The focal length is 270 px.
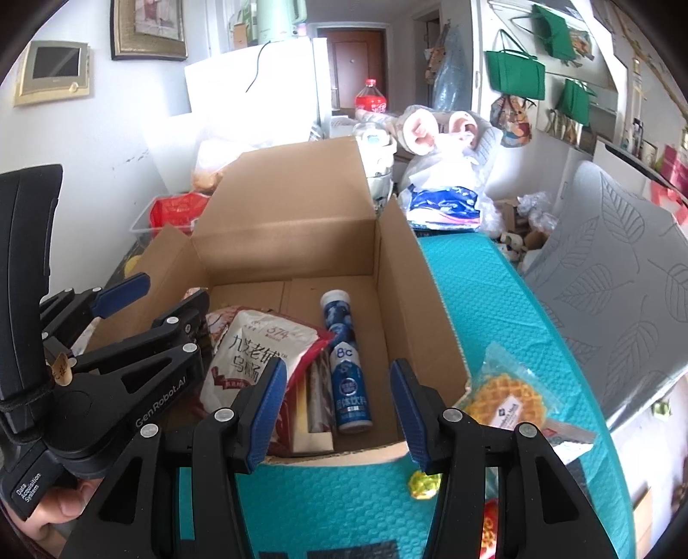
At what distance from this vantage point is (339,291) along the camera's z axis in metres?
0.282

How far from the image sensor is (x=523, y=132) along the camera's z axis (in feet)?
4.081

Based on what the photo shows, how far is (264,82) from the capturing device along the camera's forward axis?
661 millimetres

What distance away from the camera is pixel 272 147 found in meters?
0.437

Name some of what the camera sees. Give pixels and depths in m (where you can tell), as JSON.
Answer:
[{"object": "red-and-white snack bag", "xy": [254, 357], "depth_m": 0.187}, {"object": "grey leaf-patterned chair", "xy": [623, 275]}, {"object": "open cardboard box", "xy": [292, 224], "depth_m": 0.290}, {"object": "small yellow candy", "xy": [424, 483], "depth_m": 0.151}, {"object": "wrapped waffle", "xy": [508, 400], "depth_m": 0.181}, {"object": "blue tube", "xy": [348, 369], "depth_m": 0.221}]

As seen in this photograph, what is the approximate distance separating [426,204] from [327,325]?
28.2 cm

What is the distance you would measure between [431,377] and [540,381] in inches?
6.15

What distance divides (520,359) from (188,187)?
70.3 cm

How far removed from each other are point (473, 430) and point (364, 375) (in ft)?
0.609

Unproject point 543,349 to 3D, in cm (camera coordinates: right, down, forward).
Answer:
(24.4, 6.7, 24.0)

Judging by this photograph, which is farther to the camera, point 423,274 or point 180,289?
point 180,289

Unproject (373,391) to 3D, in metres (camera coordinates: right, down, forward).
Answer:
(0.032, 0.092, 0.234)

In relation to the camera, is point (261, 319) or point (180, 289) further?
point (180, 289)

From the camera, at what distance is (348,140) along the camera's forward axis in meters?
0.418

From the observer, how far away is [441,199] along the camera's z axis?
0.405 m

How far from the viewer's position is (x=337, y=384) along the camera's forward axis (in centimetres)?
21.4

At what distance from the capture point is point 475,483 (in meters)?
0.045

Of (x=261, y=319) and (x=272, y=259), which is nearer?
(x=261, y=319)
